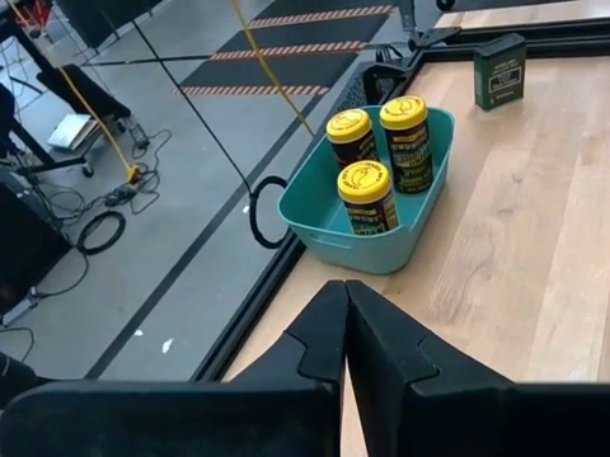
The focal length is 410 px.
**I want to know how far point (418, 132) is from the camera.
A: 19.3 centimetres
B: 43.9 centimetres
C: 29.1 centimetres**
B: 43.9 centimetres

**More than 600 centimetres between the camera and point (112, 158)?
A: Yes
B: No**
B: No

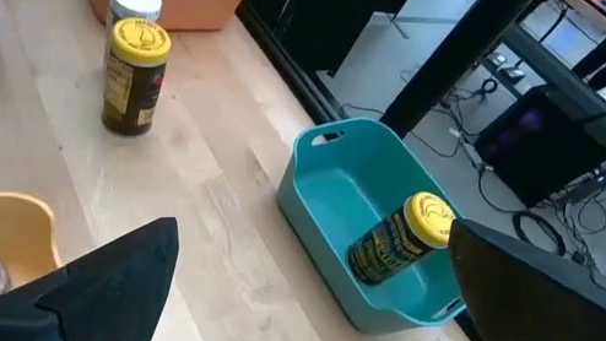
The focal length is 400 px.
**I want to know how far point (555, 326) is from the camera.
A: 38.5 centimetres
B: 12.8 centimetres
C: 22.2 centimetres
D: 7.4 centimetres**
D: 7.4 centimetres

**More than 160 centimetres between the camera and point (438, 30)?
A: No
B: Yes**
B: Yes

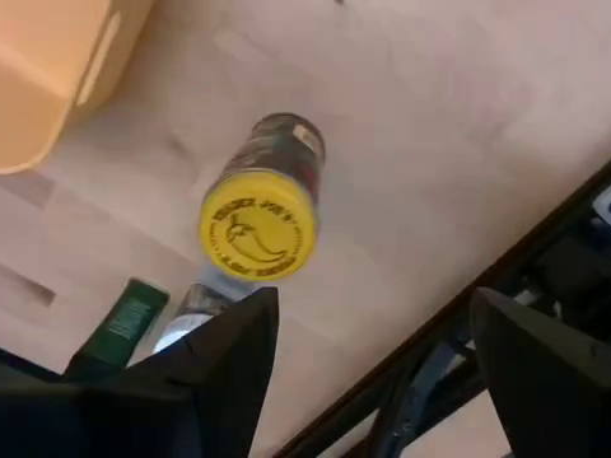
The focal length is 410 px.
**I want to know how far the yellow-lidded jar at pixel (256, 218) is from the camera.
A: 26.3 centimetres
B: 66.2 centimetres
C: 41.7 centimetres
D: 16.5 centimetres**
D: 16.5 centimetres

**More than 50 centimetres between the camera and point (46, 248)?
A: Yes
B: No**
B: No

